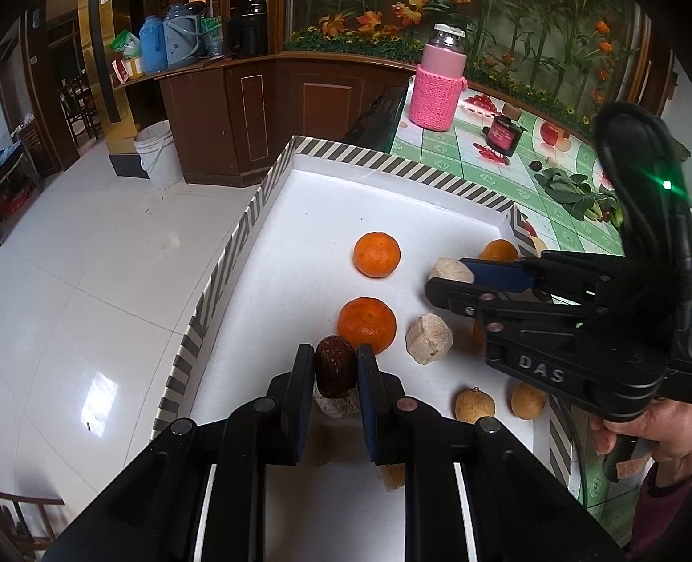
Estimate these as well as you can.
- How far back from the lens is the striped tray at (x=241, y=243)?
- 15.4 cm
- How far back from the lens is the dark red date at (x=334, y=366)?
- 11.1 cm
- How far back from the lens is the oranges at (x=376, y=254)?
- 17.1 cm
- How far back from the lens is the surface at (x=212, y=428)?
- 7.0 cm
